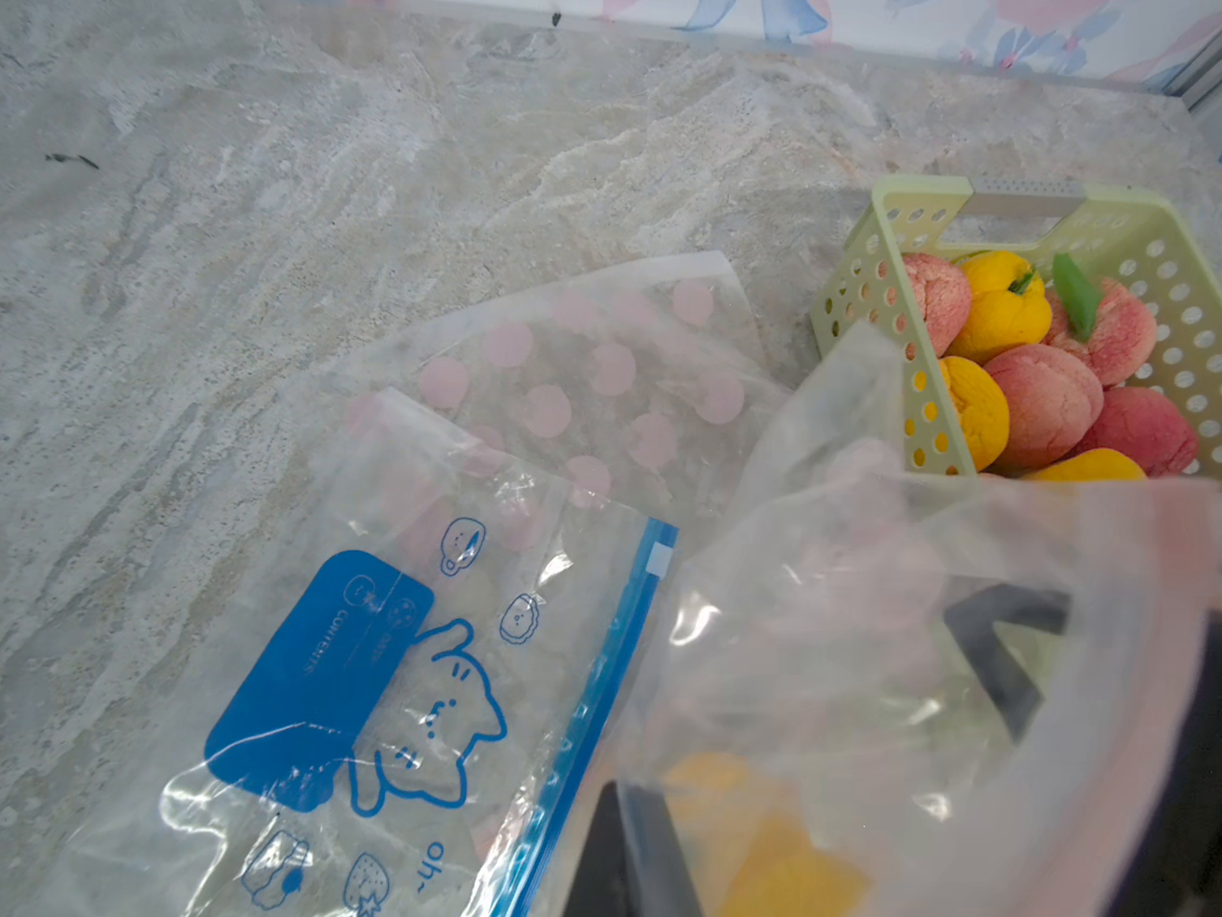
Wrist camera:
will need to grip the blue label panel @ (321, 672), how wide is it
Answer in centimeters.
About 4.7 cm
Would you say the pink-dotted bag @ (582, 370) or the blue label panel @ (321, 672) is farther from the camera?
The pink-dotted bag
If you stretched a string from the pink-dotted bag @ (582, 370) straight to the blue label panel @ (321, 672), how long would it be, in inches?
About 7.0 in
